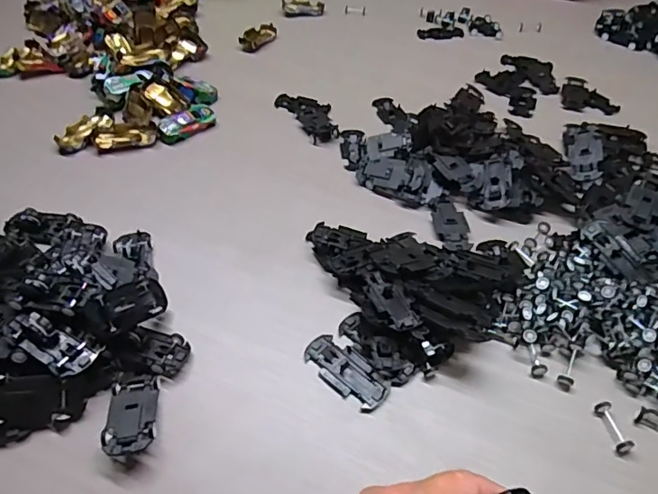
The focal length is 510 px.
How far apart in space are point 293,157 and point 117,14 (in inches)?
13.51

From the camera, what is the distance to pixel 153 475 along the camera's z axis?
318 millimetres

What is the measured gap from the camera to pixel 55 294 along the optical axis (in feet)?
1.15

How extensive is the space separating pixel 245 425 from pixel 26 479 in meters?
0.14

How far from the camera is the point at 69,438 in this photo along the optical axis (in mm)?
328

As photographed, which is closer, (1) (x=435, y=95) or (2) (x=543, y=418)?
(2) (x=543, y=418)

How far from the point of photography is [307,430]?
13.20 inches

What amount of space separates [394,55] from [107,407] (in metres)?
0.55

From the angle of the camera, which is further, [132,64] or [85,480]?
[132,64]

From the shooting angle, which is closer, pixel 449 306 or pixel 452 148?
pixel 449 306

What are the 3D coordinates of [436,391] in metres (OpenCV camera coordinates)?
(0.075, 0.100, 0.355)

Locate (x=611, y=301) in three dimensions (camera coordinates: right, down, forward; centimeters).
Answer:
(20.9, 4.0, 37.9)

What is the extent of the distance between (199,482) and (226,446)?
2.6 cm

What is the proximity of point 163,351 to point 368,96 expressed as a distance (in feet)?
1.27

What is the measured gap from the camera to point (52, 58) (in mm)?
627

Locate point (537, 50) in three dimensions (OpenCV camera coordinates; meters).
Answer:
(0.282, -0.265, 0.691)

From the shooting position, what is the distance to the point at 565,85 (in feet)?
2.04

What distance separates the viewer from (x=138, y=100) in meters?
0.58

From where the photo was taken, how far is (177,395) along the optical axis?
0.35 meters

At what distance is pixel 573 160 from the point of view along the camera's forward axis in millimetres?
502

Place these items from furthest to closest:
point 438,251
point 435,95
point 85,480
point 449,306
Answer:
1. point 435,95
2. point 438,251
3. point 449,306
4. point 85,480

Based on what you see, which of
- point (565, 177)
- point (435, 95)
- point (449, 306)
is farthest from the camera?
point (435, 95)

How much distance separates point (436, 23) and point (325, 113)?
28.2 centimetres
